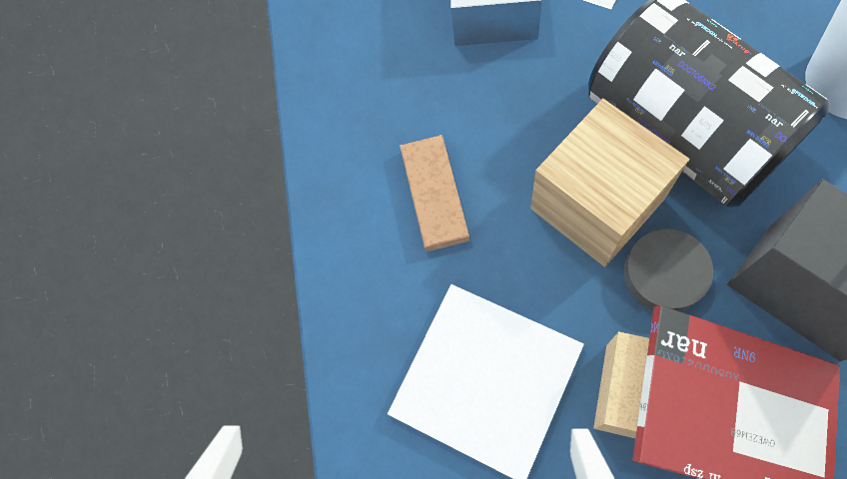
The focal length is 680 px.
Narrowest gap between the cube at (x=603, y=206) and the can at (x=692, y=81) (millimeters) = 7
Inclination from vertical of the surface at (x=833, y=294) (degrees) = 1
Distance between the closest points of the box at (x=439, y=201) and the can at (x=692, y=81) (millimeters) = 92
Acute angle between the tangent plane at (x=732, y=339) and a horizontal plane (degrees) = 24
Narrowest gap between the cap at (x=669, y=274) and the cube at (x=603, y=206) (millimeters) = 5
